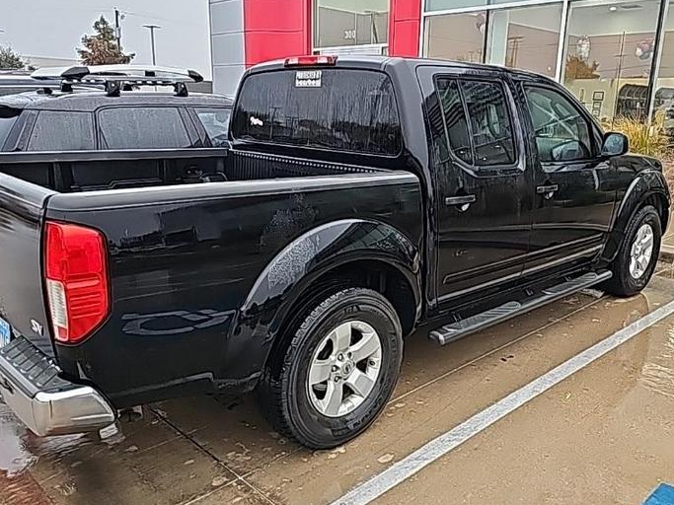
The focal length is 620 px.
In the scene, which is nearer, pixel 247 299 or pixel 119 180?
pixel 247 299

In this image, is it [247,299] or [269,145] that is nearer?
[247,299]

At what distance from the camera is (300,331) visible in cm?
290

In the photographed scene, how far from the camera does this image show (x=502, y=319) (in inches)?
156

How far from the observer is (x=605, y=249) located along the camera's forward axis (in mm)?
5024

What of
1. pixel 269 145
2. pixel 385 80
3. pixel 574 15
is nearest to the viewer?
pixel 385 80

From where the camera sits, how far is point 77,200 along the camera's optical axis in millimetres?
2238

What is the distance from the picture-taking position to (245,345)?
2.68m

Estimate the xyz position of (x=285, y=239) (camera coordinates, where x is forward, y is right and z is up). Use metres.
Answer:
(2.75, -0.22, 0.06)

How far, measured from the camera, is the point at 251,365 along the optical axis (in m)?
2.74

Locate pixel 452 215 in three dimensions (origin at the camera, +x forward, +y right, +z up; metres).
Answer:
(3.54, 0.66, 0.21)

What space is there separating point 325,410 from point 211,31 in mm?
18122

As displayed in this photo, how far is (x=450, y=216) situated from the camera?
3.53 meters

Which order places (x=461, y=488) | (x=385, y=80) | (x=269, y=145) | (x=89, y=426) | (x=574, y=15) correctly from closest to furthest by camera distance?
(x=89, y=426), (x=461, y=488), (x=385, y=80), (x=269, y=145), (x=574, y=15)

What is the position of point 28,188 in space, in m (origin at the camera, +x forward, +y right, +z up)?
(2.40, -1.16, 0.24)

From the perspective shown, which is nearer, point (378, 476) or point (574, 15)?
point (378, 476)

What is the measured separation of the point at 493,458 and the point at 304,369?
108 cm

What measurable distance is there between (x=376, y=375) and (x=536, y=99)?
91.4 inches

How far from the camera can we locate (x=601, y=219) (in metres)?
4.81

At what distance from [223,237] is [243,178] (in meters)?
1.97

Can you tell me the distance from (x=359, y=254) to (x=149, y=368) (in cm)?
112

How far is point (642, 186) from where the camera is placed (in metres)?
5.25

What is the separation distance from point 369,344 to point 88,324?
1441mm
